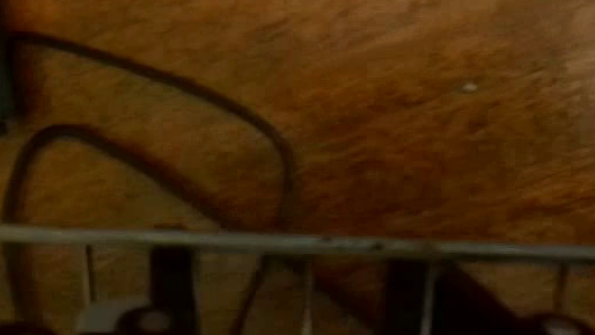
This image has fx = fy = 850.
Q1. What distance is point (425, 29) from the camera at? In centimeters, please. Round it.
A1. 24

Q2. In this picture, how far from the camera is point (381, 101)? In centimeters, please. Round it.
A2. 24

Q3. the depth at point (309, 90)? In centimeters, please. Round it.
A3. 24

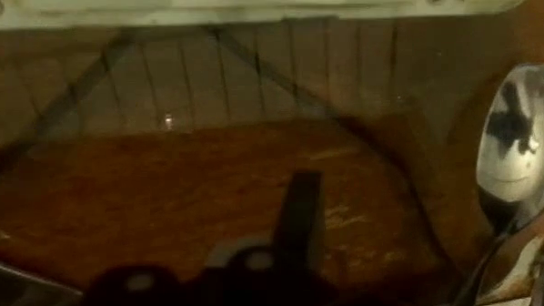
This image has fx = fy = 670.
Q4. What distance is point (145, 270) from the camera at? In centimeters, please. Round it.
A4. 11

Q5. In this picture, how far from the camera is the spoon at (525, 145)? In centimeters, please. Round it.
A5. 22

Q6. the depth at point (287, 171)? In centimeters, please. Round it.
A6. 26

